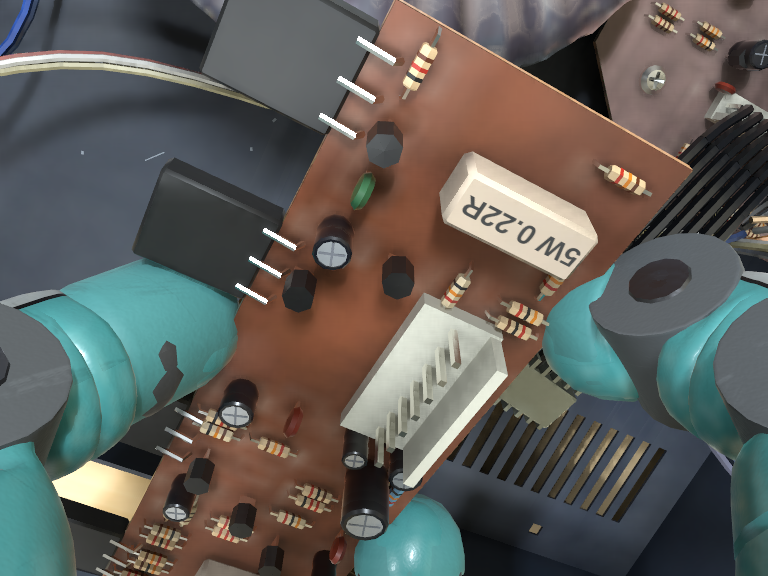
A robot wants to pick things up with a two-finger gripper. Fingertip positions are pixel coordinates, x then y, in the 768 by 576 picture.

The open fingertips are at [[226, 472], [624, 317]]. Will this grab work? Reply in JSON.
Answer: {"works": false, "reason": "blocked"}

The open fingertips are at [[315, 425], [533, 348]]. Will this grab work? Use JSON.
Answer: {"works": false, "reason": "slips"}

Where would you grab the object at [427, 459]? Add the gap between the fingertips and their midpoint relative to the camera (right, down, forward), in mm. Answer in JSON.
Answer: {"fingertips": [[296, 383], [504, 444]], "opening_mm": 38, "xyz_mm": [4, 22, 114]}

